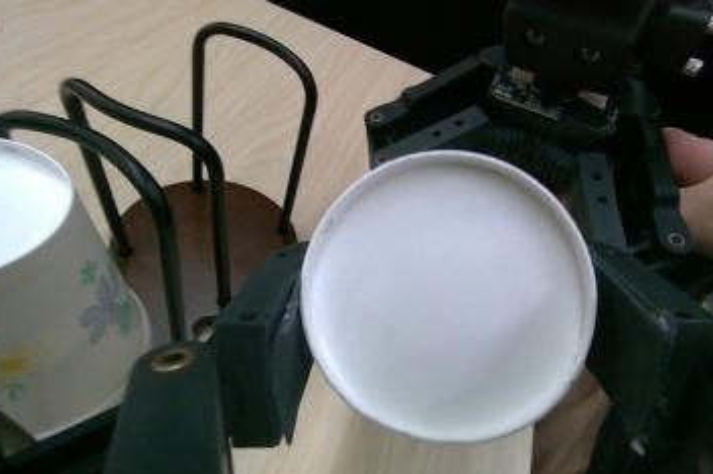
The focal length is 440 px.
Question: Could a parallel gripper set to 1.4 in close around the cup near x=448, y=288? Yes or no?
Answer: No.

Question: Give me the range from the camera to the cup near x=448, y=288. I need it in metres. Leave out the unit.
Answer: 0.078

